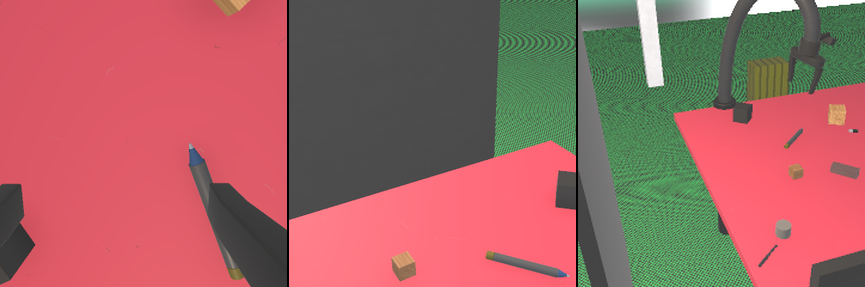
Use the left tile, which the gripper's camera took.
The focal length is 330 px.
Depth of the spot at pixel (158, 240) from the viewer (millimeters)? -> Somewhere near 323mm.
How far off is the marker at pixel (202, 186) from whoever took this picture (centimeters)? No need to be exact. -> Looks like 29cm.
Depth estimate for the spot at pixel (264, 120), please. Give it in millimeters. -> Maybe 278mm.
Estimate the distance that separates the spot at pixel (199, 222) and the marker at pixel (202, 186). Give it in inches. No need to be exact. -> My estimate is 2in.
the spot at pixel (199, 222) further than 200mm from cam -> Yes
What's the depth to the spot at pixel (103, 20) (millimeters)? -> 267mm or so.
